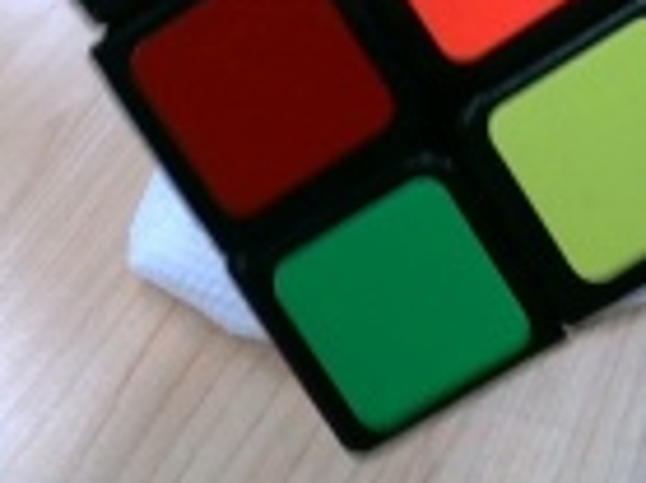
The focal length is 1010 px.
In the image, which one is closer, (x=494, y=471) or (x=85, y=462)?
(x=494, y=471)

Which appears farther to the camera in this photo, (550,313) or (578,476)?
(578,476)

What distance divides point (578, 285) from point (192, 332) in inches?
6.06

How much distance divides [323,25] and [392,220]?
0.058 feet

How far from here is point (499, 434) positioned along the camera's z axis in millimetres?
190

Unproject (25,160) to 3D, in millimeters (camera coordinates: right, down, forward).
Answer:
(-95, -26, 311)

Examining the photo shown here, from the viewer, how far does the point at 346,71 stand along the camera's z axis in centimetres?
8.5

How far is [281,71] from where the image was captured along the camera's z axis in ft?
0.28

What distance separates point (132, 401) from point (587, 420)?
0.10m

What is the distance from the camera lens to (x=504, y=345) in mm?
92

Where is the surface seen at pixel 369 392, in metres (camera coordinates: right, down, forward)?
(0.004, 0.013, 0.092)

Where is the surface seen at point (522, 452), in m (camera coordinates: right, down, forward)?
(0.035, 0.037, 0.186)

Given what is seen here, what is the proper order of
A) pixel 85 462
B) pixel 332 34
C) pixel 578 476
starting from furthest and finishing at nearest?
pixel 85 462, pixel 578 476, pixel 332 34

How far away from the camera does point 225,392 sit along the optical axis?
21.8cm

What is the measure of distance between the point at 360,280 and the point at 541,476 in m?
0.10

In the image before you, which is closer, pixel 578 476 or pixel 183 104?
pixel 183 104

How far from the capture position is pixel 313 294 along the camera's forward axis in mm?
89

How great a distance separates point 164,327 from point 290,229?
0.16m

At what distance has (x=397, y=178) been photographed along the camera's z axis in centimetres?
8.7

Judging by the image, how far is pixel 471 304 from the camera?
0.297ft

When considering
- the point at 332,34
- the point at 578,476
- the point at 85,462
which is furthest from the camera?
the point at 85,462

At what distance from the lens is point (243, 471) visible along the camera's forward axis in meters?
0.20
